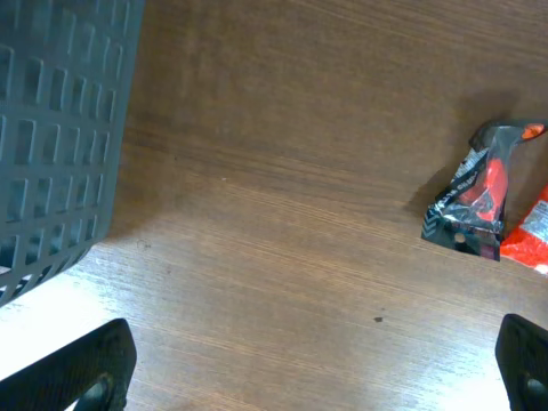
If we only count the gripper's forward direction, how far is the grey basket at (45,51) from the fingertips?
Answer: 17.2 cm
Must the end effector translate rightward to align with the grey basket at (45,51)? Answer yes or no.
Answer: No
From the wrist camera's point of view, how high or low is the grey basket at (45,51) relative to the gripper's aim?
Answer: Up 5.8 cm
